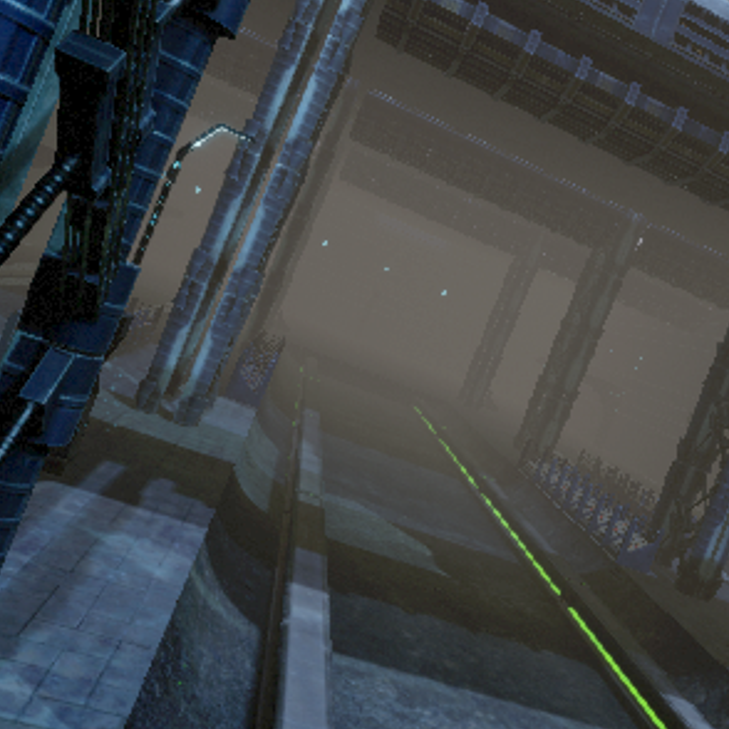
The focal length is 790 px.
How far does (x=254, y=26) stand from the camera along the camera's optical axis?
31.1 m

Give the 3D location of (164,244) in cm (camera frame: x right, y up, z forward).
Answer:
(-1713, 1094, 7571)

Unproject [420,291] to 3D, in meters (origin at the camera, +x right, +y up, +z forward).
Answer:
(5.92, 7.19, 77.35)

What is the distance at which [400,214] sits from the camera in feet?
234

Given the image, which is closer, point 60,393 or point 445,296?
point 60,393

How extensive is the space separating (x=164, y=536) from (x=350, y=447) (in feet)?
57.0

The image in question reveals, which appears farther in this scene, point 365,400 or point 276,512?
point 365,400

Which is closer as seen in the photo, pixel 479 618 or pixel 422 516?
pixel 479 618

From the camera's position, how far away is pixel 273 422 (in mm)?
26520

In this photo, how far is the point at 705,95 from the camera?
17768 millimetres

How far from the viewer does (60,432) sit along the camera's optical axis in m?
5.74

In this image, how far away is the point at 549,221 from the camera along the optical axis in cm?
3392

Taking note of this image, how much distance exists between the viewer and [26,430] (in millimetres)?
5651

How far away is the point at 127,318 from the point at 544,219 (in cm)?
2493

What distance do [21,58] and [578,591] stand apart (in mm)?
17124

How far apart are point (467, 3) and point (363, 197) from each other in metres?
53.2

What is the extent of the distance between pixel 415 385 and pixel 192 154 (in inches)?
1429

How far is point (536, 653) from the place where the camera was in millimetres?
15173

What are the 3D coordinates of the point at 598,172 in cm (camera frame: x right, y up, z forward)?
(925, 754, 2973)

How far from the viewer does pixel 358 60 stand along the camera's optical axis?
2941 centimetres

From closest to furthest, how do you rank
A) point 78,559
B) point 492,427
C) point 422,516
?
point 78,559 → point 422,516 → point 492,427

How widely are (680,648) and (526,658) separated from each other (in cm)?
379

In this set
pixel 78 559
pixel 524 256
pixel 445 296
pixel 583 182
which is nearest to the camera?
pixel 78 559
